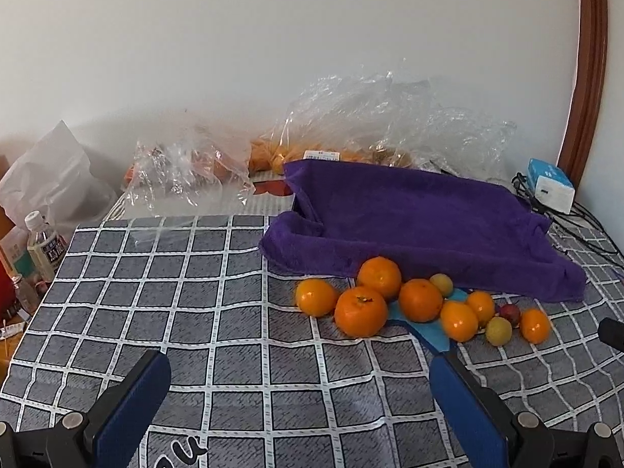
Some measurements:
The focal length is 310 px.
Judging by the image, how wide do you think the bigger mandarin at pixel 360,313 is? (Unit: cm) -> Just about 4.1cm.
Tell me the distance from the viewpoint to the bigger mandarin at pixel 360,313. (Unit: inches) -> Roughly 9.1in.
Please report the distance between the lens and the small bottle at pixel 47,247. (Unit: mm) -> Maybe 355mm.
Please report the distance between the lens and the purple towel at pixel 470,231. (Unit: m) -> Estimated at 0.362m.
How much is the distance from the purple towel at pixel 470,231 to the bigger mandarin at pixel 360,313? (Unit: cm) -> Approximately 23.3cm.
